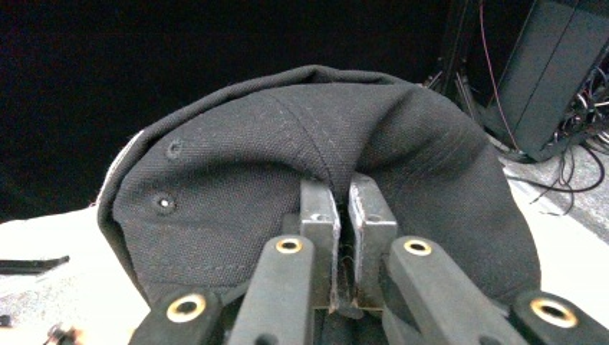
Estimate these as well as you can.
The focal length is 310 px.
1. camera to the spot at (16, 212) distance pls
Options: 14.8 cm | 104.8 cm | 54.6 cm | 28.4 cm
104.8 cm
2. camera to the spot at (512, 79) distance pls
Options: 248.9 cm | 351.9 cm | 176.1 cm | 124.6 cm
124.6 cm
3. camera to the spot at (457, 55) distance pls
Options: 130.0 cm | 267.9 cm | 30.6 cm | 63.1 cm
130.0 cm
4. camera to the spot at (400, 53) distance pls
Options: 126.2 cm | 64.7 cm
126.2 cm
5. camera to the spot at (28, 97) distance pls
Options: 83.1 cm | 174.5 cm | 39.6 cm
83.1 cm
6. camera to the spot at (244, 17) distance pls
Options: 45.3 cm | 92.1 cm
92.1 cm
